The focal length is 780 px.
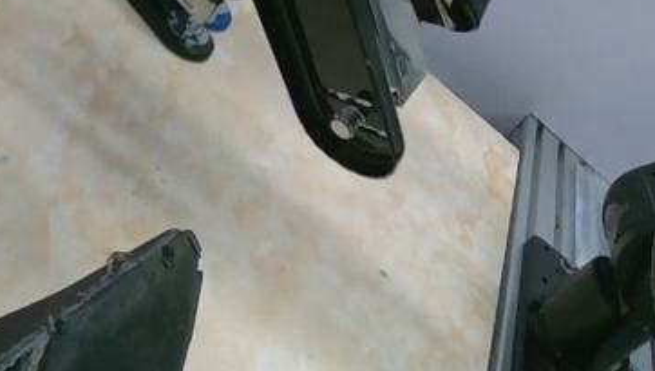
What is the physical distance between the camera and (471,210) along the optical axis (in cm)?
58.2

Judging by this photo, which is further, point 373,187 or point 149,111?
point 373,187

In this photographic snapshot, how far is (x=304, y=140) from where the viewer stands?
1.666ft

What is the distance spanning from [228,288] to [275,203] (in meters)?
0.08

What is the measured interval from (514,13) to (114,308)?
0.68 m

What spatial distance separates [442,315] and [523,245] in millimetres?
145

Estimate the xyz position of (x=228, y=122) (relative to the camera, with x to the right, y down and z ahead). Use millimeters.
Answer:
(-57, -38, 473)

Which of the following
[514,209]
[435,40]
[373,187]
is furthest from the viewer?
[435,40]

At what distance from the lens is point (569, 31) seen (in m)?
0.72

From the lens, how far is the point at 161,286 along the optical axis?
0.13m

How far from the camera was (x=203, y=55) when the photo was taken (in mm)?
490

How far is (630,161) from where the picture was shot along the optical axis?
2.541 ft

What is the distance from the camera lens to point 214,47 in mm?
501

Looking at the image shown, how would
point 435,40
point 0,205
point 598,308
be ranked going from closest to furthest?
point 0,205, point 598,308, point 435,40

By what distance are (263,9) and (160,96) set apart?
0.824 ft

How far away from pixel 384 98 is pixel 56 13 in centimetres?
28.3

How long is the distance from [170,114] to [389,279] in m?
0.16

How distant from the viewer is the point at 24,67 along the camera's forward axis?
1.314 feet

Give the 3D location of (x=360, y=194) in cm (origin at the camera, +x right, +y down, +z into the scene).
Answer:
(2.3, 0.5, 50.8)

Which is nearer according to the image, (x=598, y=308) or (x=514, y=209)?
(x=598, y=308)

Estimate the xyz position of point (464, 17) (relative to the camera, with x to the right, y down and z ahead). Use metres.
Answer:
(0.043, -0.053, 0.242)

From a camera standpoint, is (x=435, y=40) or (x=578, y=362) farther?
(x=435, y=40)

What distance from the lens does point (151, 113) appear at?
1.428 ft
